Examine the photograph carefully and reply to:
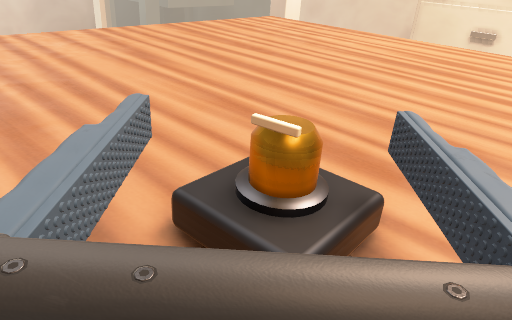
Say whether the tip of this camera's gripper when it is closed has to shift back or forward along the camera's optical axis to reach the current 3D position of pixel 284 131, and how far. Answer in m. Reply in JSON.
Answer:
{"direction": "back", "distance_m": 0.023}

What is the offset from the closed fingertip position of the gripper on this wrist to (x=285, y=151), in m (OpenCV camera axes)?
(0.006, 0.015, -0.021)

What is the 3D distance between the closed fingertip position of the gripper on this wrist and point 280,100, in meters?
0.246

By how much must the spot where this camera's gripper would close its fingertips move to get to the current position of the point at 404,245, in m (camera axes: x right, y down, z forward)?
(0.077, 0.069, 0.015)

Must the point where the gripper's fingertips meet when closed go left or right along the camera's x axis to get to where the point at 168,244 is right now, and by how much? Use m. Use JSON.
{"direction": "left", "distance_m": 0.056}

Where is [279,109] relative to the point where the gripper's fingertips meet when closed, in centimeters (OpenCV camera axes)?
(1.7, -3.5, 21.2)

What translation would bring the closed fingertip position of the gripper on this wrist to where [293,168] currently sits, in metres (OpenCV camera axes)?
(0.010, 0.024, -0.017)

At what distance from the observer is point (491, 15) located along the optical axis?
6.317 ft

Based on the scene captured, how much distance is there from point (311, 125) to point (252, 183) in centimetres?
4.3

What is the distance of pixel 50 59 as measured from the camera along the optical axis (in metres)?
0.545

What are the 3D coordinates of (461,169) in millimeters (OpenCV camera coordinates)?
(77, 4, 144)

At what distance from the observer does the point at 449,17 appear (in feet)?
6.725

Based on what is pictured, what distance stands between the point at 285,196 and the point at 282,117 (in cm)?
4.3

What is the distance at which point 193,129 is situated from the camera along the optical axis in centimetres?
35.4

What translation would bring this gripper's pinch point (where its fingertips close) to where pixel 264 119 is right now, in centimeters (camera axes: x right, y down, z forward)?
(-0.4, 0.0, -1.9)

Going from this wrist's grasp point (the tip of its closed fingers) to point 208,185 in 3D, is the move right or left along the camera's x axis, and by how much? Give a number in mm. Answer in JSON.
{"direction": "left", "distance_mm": 35}

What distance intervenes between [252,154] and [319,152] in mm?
34

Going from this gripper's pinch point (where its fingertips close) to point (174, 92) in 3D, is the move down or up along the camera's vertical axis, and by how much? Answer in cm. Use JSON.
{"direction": "up", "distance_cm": 5.9}

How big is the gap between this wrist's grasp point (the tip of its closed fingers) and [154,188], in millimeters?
101

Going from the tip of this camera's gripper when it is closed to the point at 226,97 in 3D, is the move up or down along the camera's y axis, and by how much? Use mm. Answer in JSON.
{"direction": "up", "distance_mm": 52}
